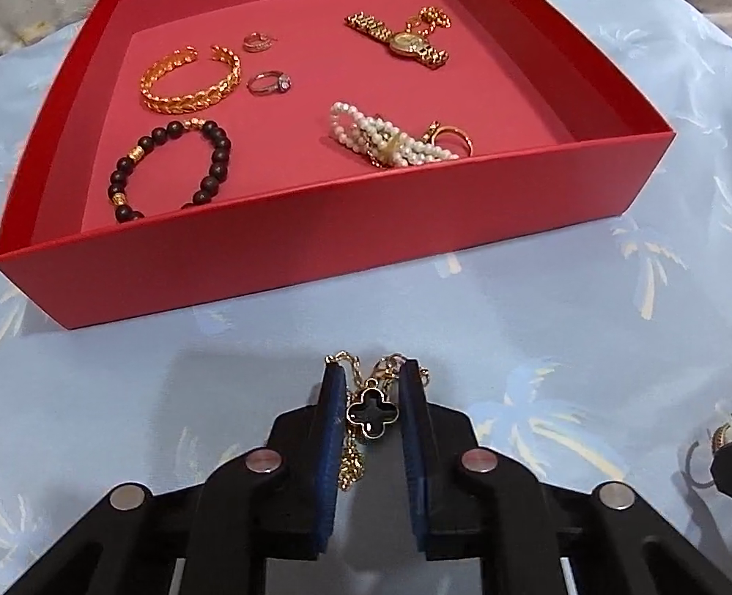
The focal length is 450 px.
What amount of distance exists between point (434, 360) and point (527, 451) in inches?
1.62

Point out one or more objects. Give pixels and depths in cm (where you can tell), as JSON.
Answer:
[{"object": "pale blue cloth", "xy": [700, 295], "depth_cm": 15.1}, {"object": "dark bead bracelet", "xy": [173, 174]}, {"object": "gold necklace", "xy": [350, 460]}, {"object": "gold bangle", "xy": [189, 79]}, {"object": "red tray", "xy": [341, 229], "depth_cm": 13.3}, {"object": "black clover pendant", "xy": [372, 414], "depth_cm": 12.7}]

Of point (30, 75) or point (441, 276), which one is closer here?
point (441, 276)

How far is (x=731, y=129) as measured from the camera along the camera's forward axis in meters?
0.226

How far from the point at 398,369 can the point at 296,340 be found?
0.038 metres

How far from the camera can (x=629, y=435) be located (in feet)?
0.400

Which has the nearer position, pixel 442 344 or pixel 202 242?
pixel 202 242

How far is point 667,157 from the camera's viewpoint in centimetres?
20.2

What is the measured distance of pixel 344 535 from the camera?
110 millimetres

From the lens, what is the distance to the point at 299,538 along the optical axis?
0.069m

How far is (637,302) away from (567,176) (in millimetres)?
58

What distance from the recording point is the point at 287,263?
14.2cm

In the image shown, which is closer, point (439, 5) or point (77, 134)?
point (77, 134)

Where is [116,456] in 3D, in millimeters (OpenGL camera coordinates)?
(-78, -51, -120)

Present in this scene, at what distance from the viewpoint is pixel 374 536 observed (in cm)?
11.0

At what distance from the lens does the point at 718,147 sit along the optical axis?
21.3 cm

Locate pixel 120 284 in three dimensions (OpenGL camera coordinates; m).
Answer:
(-0.078, 0.003, -0.129)

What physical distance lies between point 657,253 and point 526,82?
0.118 meters
